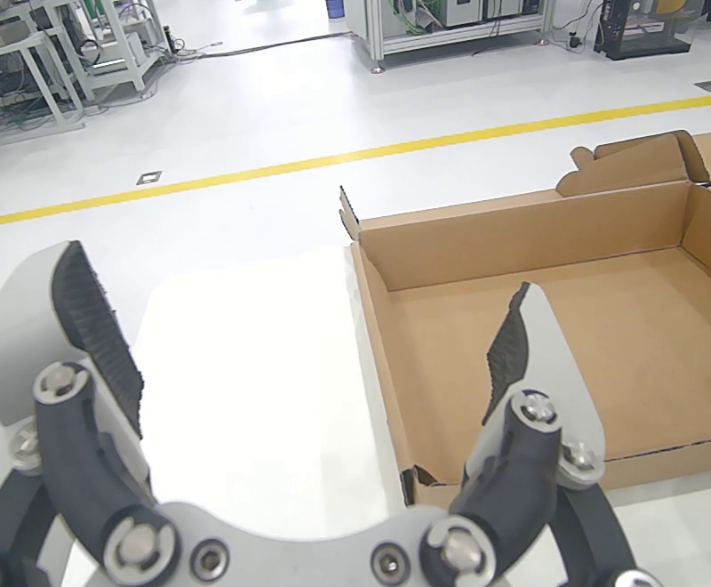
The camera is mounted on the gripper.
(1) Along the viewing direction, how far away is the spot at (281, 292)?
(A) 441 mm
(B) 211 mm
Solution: (A) 441 mm
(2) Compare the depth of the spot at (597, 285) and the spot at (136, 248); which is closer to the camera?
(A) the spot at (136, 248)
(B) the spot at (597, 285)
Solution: (B) the spot at (597, 285)
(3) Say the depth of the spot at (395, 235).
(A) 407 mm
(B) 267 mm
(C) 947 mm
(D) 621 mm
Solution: (A) 407 mm
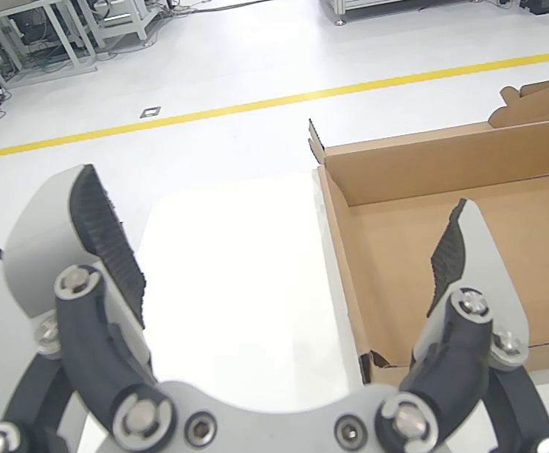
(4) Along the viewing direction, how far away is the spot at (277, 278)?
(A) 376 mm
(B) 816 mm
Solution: (A) 376 mm
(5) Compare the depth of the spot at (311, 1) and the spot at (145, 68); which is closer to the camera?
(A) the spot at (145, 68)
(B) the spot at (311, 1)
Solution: (A) the spot at (145, 68)
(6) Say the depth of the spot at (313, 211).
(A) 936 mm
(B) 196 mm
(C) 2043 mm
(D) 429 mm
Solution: (D) 429 mm
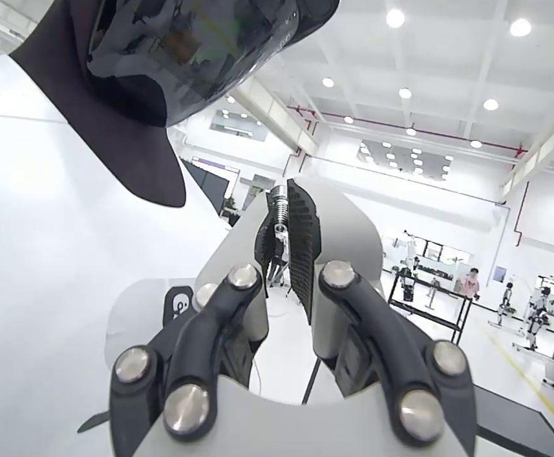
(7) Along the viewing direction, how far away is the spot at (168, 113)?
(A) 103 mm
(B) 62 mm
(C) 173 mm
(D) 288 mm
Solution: (D) 288 mm
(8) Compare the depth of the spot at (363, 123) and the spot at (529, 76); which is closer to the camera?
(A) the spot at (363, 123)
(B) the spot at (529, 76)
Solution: (B) the spot at (529, 76)
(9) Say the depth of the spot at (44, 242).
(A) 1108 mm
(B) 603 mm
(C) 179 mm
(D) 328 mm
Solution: (C) 179 mm
